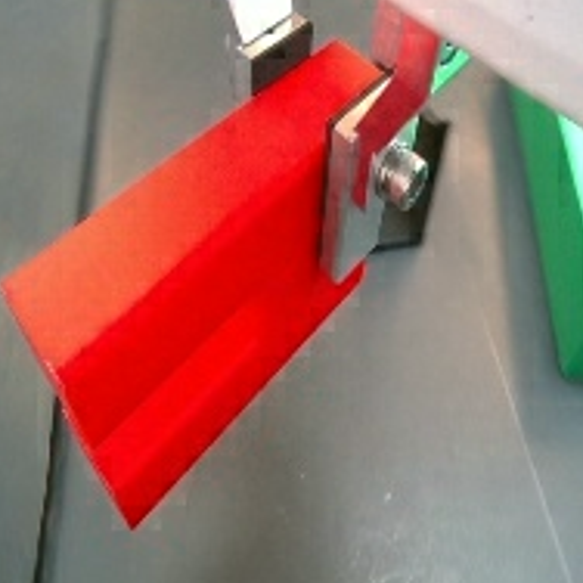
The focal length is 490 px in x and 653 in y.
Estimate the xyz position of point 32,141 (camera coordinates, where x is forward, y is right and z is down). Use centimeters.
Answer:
(31.6, -17.1, -7.5)

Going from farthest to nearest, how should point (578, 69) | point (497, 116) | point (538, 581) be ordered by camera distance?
point (497, 116) > point (538, 581) > point (578, 69)

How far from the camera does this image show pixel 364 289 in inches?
11.87

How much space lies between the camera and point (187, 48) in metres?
0.418

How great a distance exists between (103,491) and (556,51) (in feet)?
0.811

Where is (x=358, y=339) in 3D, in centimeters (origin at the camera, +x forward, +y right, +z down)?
(28.5, 3.9, 2.1)

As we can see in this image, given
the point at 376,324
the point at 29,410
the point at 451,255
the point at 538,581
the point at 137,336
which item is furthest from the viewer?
the point at 451,255

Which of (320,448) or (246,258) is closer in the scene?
(246,258)

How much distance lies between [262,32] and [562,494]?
0.222 meters

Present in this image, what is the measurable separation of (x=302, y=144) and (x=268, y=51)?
0.97 inches

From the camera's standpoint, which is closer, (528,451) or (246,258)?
(246,258)

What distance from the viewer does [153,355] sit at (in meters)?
0.110

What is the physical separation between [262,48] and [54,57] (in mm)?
297

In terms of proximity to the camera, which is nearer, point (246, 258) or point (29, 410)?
point (246, 258)

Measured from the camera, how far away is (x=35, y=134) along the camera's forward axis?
1.053ft

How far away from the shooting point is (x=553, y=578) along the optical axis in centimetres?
22.6

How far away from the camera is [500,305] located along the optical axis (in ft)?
0.969

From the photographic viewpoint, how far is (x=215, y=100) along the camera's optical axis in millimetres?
386

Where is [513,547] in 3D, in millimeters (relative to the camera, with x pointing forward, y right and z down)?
(232, 107, 92)

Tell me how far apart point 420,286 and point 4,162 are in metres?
0.263

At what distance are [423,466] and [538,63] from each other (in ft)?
0.694

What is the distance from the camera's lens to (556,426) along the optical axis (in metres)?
0.260

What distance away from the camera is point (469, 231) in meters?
0.322
